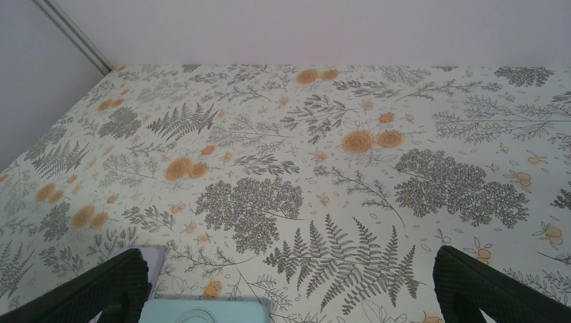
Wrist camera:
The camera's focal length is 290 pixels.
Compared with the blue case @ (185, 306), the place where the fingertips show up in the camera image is higher.
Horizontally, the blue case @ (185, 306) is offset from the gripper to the left.
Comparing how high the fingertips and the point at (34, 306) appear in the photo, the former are higher.
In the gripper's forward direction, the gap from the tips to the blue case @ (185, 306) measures 0.137 meters.
